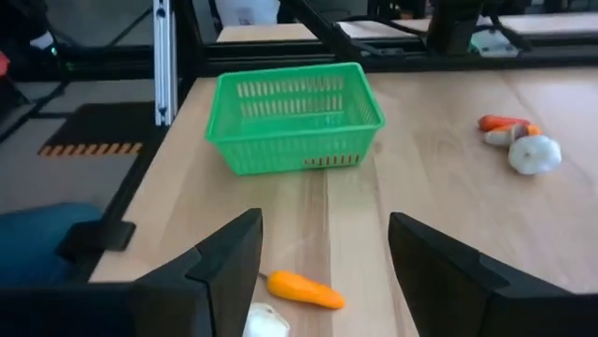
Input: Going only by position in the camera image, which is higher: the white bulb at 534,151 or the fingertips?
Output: the white bulb at 534,151
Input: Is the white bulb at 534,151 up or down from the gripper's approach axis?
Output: down
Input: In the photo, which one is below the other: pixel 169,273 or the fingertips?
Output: pixel 169,273
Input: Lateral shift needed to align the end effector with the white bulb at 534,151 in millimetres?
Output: 196 right
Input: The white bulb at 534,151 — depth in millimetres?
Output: 265
